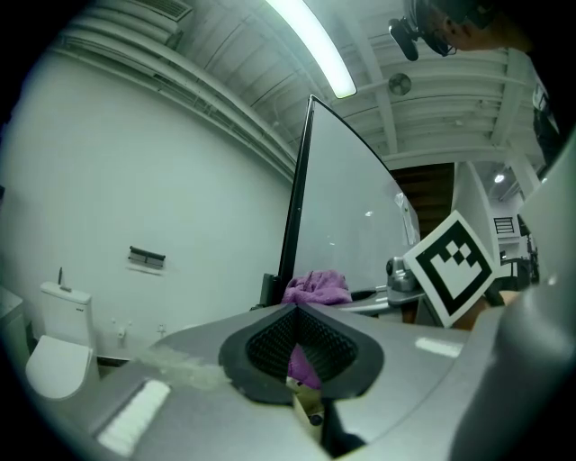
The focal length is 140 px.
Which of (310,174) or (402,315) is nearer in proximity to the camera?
(402,315)

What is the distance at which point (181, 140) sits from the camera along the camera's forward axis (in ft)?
3.285

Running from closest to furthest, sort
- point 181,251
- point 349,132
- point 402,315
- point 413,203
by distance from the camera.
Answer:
point 402,315, point 349,132, point 181,251, point 413,203

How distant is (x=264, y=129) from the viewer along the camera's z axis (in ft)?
4.020

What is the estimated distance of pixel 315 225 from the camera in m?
0.261

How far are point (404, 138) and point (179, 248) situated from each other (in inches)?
112.80

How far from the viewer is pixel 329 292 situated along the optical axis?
146 mm

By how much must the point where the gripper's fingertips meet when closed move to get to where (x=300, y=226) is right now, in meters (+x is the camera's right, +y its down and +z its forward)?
(0.006, -0.068, 0.130)

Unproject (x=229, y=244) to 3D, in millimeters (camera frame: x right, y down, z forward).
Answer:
(-679, 104, 1406)

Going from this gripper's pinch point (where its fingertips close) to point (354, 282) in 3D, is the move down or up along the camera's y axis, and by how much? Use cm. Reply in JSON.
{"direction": "down", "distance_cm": 6.2}

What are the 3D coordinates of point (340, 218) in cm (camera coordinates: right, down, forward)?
(11.2, -3.9, 30.7)

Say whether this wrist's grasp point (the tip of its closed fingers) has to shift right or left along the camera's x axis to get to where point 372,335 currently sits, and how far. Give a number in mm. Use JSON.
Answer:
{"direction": "right", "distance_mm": 34}

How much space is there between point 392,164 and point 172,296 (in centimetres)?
292.3

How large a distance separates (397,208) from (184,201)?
5.400 feet

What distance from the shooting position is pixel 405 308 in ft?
0.294

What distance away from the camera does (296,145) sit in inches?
71.25

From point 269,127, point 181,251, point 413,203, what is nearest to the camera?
point 181,251

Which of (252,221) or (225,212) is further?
(252,221)

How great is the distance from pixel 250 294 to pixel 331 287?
1.608 meters

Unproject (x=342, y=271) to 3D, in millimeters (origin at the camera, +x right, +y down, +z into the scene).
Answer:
(111, 81, 288)

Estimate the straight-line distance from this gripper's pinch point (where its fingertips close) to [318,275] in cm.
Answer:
6.2

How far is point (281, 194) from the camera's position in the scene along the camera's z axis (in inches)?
80.13

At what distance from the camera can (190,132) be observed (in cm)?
106.0

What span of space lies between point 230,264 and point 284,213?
1.069 m

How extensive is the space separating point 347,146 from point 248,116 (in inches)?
50.48

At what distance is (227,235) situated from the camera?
1.394 m

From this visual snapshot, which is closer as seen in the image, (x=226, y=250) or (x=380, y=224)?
(x=380, y=224)
